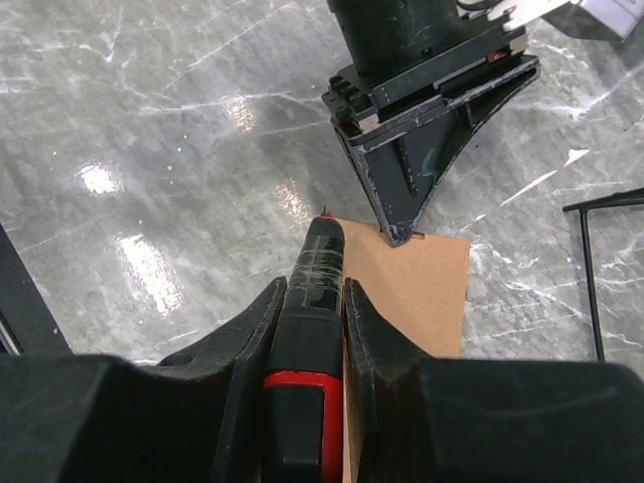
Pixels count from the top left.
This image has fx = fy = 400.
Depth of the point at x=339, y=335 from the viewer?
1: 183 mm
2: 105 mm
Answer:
2
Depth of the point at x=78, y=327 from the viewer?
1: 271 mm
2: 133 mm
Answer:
1
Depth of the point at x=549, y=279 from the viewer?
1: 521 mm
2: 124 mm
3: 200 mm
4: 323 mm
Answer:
4
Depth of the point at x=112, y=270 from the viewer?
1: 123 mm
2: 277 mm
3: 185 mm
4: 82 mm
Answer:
2
